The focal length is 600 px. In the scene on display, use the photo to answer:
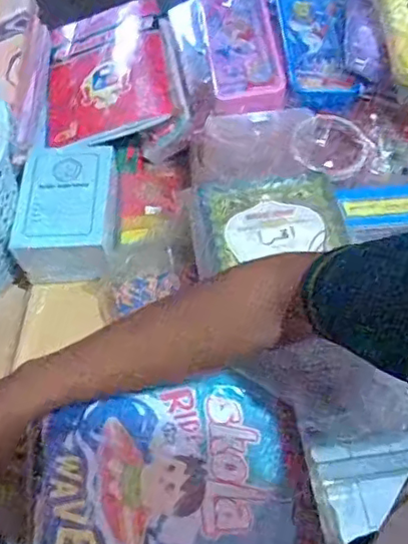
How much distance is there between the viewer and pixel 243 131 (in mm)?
688

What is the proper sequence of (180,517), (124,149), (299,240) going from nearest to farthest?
(180,517)
(299,240)
(124,149)

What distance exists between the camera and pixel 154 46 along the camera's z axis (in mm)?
832

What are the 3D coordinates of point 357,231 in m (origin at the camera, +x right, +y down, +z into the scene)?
(0.173, -0.046, 0.676)

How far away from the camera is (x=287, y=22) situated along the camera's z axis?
0.789 metres

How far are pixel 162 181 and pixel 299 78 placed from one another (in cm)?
22.0

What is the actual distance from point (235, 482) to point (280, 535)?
0.056 metres

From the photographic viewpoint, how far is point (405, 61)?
668 mm

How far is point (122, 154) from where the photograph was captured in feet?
2.694

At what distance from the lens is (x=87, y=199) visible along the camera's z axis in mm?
690

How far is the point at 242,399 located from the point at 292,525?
4.43 inches

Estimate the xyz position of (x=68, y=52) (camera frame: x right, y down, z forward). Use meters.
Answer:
(-0.198, -0.322, 0.865)

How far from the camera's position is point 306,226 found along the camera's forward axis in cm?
62.7

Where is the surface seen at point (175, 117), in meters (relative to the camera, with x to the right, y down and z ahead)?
(-0.037, -0.203, 0.778)

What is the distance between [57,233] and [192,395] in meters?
0.246

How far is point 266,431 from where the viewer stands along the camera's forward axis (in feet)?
1.783

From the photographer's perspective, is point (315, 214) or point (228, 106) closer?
point (315, 214)

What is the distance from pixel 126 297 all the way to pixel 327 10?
472 mm

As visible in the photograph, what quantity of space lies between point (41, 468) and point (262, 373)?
0.217 m

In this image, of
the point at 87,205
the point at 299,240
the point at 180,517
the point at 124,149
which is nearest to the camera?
the point at 180,517

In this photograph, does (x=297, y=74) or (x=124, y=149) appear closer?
(x=297, y=74)

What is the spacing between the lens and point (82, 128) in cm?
78.7
